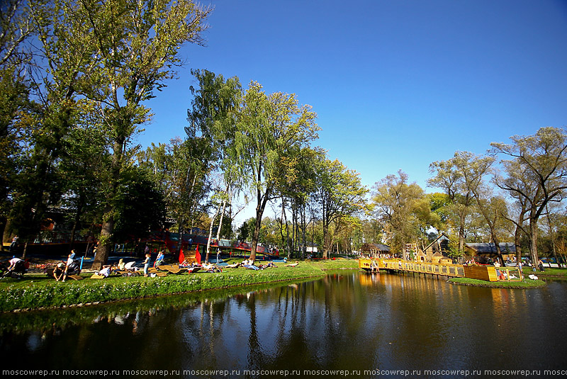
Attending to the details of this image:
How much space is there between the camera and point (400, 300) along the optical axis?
52.9 ft

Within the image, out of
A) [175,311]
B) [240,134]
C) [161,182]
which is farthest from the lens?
[161,182]

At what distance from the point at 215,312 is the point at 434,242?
2196 inches

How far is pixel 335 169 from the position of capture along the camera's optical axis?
1826 inches

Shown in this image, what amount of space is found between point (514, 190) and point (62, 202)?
5005 centimetres

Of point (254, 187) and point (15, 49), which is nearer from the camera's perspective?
point (15, 49)

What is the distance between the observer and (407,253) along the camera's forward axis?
158ft

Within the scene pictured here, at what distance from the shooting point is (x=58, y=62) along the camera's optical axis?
16.5m

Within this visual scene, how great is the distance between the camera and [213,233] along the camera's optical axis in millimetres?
52375

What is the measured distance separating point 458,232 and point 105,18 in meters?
59.9

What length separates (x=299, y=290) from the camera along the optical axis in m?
20.3

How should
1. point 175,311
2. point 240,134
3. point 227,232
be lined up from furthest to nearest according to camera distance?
point 227,232 → point 240,134 → point 175,311

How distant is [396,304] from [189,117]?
2840 cm

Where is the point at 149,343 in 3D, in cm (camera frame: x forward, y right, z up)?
(783, -409, -469)

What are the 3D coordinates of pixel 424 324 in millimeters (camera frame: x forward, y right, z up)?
(10875, 5987, -5701)

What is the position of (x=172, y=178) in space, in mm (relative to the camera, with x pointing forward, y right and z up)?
(38844, -16774, 1715)

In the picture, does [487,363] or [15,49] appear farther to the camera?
[15,49]

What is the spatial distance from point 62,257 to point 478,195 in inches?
1984

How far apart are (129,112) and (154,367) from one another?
15.3 meters

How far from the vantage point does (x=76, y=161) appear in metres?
19.8

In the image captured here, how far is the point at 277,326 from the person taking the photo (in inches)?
411

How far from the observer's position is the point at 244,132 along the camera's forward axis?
28453mm

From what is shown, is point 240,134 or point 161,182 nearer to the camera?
point 240,134
